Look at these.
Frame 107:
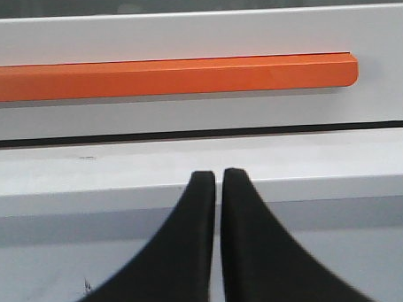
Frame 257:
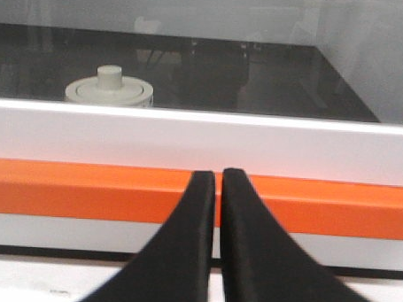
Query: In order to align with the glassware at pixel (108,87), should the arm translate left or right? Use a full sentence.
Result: With the gripper as reference, the glassware at pixel (108,87) sits to the left.
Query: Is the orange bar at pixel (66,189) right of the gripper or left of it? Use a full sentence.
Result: To reach the orange bar at pixel (66,189), the hand has to go left.
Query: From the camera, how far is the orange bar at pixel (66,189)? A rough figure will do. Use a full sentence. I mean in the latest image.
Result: The picture puts the orange bar at pixel (66,189) at a depth of 25 cm.
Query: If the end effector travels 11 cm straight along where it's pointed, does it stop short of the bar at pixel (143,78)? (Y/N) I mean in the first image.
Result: Y.
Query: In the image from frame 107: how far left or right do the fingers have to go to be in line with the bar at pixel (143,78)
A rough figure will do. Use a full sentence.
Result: The TCP must translate sideways to align with the bar at pixel (143,78), by 6 cm to the left.
